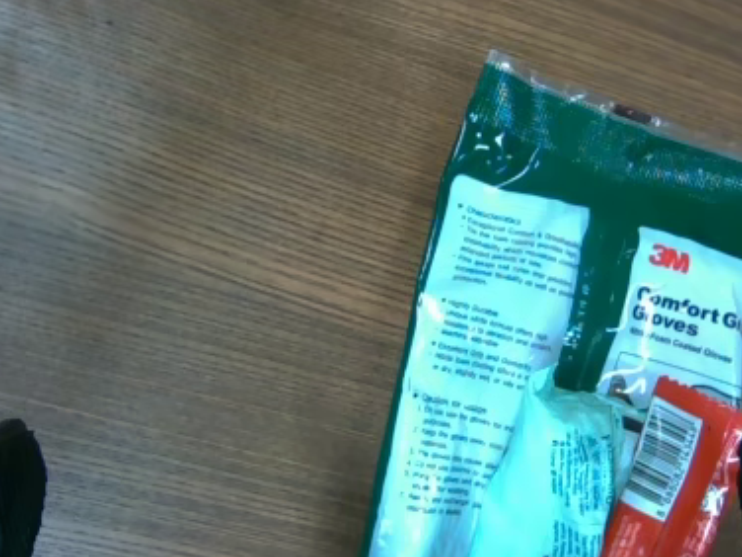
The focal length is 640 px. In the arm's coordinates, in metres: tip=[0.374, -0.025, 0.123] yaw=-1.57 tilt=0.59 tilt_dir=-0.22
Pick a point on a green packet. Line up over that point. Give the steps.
Green packet: at (598, 275)
Where the gripper would land: (346, 367)
Error right in the picture ≈ 0.087 m
Error up in the picture ≈ 0.034 m
Picture right, in the arm's axes = (cos(yaw), sin(yaw)) = (cos(-1.57), sin(-1.57)) = (0.001, -1.000)
Picture up, in the arm's axes = (-sin(yaw), cos(yaw)) = (1.000, 0.001)
Move = error right × picture right + error up × picture up = 0.087 × (0.001, -1.000) + 0.034 × (1.000, 0.001) = (0.034, -0.087) m
Goal = tip + move = (0.374, -0.025) + (0.034, -0.087) = (0.408, -0.112) m
Length of the move = √(0.034² + (-0.087)²) = 0.093 m
Lined up before the move (within 0.02 m)? 0.093 ≥ 0.02, so no
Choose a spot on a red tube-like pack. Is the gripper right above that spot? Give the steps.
Red tube-like pack: at (683, 482)
Where the gripper would land: (346, 367)
Error right in the picture ≈ 0.095 m
Error up in the picture ≈ -0.028 m
Picture right, in the arm's axes = (cos(yaw), sin(yaw)) = (cos(-1.57), sin(-1.57)) = (0.001, -1.000)
Picture up, in the arm's axes = (-sin(yaw), cos(yaw)) = (1.000, 0.001)
Move = error right × picture right + error up × picture up = 0.095 × (0.001, -1.000) + (-0.028) × (1.000, 0.001) = (-0.028, -0.095) m
Goal = tip + move = (0.374, -0.025) + (-0.028, -0.095) = (0.346, -0.120) m
Length of the move = √((-0.028)² + (-0.095)²) = 0.099 m
Lined up (within 0.02 m)? 0.099 ≥ 0.02, so no
